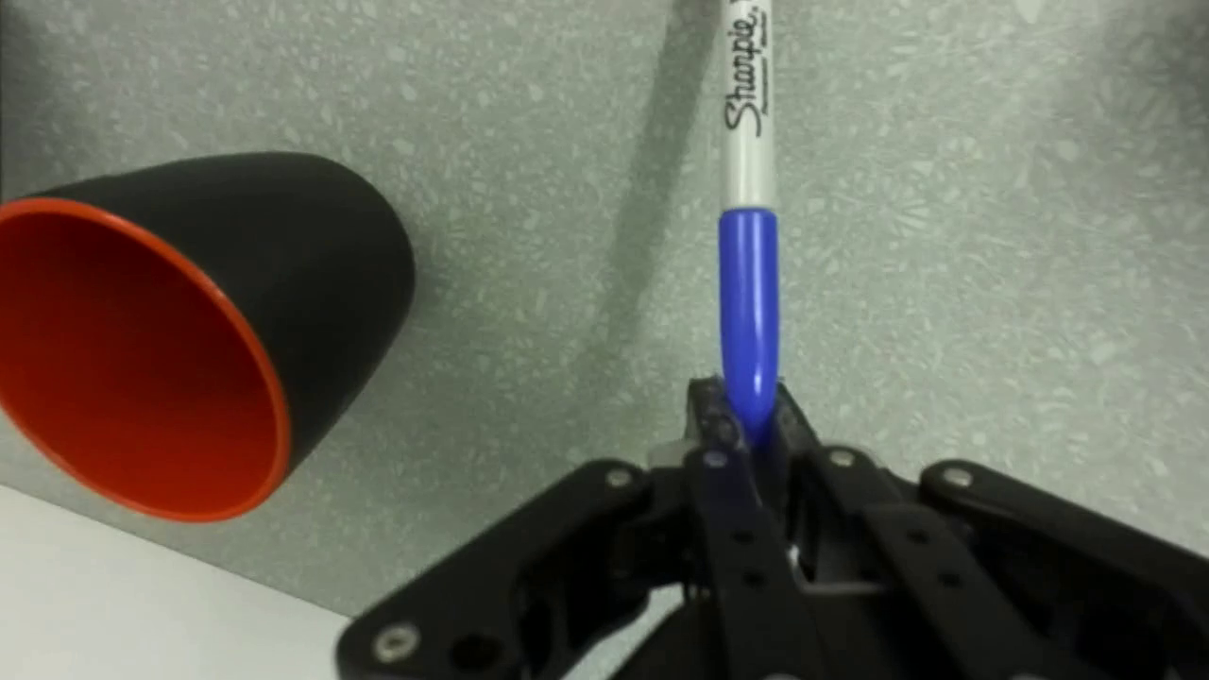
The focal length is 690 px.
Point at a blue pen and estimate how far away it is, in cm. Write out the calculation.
Location: (749, 310)
Edges: (718, 222), (776, 221)
Size in pixels = sqrt((776 - 718)^2 + (222 - 221)^2) = 58 px
True size: about 1.2 cm
Depth = focal length * true size / size in pixels = 690 * 1.2 / 58 = 14.3 cm
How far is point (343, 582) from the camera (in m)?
0.325
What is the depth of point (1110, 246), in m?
0.183
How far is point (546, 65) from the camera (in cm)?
19.4
